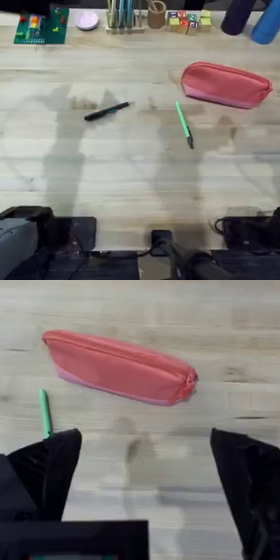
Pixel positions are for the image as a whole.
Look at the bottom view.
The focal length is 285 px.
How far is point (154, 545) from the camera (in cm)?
44.5
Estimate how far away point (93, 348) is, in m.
0.38
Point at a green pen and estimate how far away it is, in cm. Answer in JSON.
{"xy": [44, 413], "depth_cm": 46.2}
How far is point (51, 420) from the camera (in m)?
0.47
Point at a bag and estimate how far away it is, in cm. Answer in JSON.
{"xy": [117, 365], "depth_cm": 39.1}
